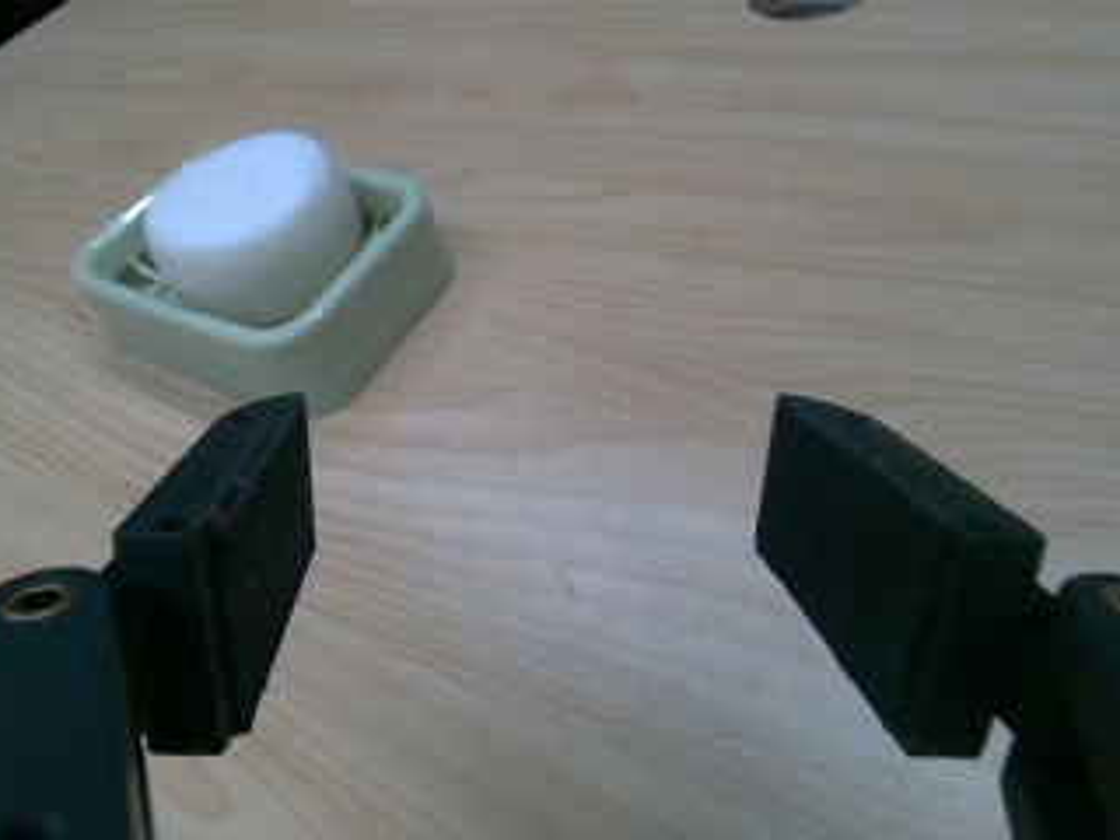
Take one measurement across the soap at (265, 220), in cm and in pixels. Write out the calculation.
Real span ≈ 6.2 cm
Endpoints: (175, 289), (337, 167)
Span in the image = √((337 − 175)² + (289 − 167)²) = 203 px
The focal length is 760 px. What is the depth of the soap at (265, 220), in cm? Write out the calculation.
Distance = focal length × real span ÷ span in the image = 760 × 6.2 ÷ 203 = 23.2 cm
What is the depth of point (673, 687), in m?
0.163
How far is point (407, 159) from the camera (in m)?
0.324
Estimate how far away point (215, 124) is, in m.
0.390
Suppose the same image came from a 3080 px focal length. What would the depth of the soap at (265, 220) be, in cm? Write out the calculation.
Distance = focal length × real span ÷ span in the image = 3080 × 6.2 ÷ 203 = 94.1 cm
